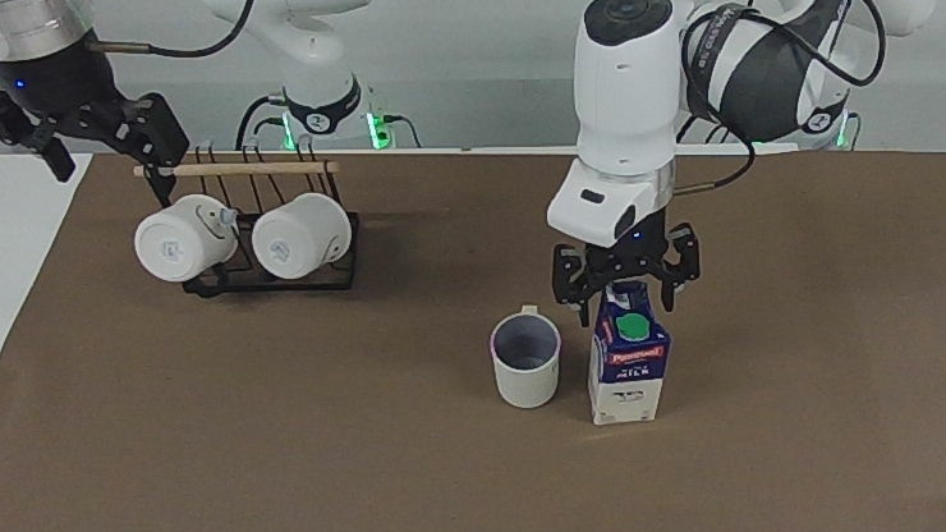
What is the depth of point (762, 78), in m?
0.618
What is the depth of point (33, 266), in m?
1.093
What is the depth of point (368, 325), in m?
1.047
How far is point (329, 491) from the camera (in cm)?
91.1
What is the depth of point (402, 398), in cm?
98.7
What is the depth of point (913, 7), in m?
1.093
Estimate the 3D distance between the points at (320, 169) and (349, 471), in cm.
63.1
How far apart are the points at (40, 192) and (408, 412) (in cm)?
69.5
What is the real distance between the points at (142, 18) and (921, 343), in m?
1.701
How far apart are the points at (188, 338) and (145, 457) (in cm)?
16.8
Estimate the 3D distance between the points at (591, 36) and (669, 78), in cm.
6.9
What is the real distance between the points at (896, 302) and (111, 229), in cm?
111.9
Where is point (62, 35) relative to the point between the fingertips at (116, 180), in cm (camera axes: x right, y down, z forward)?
5.4, -7.7, -15.9
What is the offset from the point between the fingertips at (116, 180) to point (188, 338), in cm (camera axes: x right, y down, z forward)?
-9.2, 15.5, 32.0
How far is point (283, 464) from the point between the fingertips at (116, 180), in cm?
38.0
